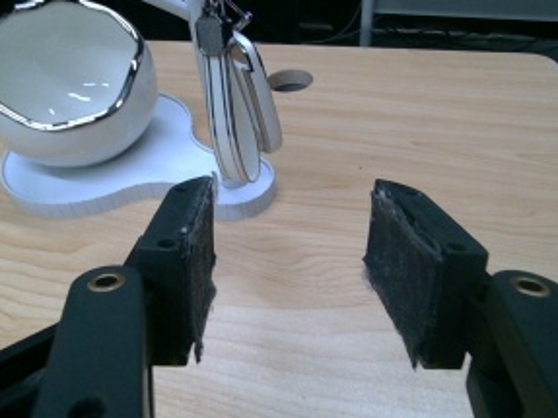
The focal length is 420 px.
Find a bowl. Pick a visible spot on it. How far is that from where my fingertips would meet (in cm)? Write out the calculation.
Where the fingertips would meet: at (290, 230), depth ≈ 11.2 cm
Bowl: at (59, 63), depth ≈ 35.3 cm
Forward = object depth − fingertip depth = 35.3 − 11.2 = 24.1 cm
Right of the fingertips ≈ -17.5 cm
Down from the fingertips ≈ -12.3 cm
Straight-line distance = √(forward² + right² + down²) = √(24.1² + (-17.5)² + (-12.3)²) = 32.2 cm
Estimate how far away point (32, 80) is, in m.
0.343
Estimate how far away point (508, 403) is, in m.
0.065
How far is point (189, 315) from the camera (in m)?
0.079
